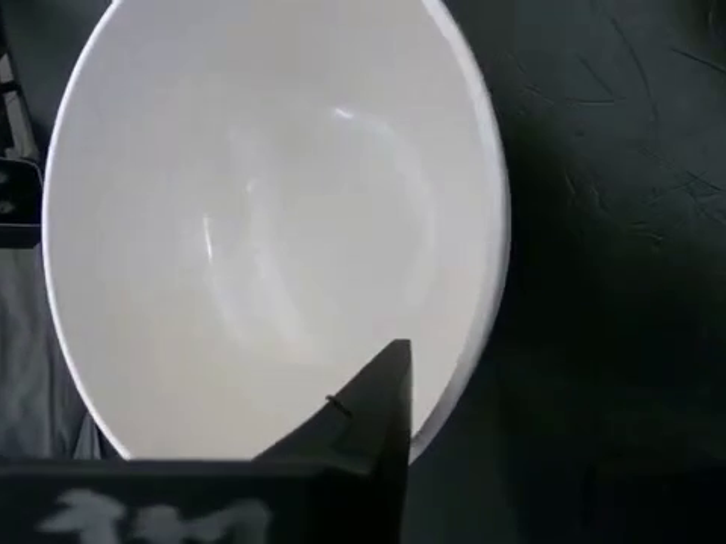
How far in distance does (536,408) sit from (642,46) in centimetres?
12.1

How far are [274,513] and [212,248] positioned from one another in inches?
6.39

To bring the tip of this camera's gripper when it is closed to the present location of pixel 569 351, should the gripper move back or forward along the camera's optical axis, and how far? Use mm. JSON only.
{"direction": "forward", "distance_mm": 43}

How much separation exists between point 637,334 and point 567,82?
0.080 metres

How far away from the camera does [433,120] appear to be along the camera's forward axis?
13.6cm

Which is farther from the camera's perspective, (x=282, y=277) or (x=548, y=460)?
(x=282, y=277)

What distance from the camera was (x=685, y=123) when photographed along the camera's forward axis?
5.18 inches

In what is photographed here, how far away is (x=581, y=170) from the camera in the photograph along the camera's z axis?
0.483 feet

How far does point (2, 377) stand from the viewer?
53.5 centimetres

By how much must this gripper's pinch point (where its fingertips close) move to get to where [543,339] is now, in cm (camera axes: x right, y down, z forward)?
(4.0, 0.2, 4.7)

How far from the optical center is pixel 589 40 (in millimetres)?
145

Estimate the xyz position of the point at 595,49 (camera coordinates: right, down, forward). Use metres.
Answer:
(0.070, -0.068, 0.144)

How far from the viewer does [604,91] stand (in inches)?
5.63

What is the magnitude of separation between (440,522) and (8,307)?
0.550 meters

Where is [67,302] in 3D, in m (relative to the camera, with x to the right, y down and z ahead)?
(-0.095, 0.010, 0.165)

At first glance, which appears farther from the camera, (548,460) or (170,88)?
(170,88)

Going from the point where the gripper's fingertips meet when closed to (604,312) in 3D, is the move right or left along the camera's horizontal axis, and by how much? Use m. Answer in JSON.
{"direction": "right", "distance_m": 0.055}

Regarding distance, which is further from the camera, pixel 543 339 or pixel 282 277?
pixel 282 277

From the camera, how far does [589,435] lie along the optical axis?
0.061 metres

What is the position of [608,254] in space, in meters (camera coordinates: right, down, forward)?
(0.074, -0.005, 0.143)

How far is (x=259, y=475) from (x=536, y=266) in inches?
5.38

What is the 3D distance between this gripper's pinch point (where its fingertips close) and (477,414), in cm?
7.0

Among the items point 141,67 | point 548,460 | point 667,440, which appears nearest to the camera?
point 548,460

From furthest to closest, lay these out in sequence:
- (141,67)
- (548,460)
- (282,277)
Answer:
(282,277) → (141,67) → (548,460)

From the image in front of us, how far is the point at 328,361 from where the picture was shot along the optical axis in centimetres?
16.9

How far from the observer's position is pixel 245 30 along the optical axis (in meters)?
0.154

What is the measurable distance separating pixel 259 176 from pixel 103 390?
0.290ft
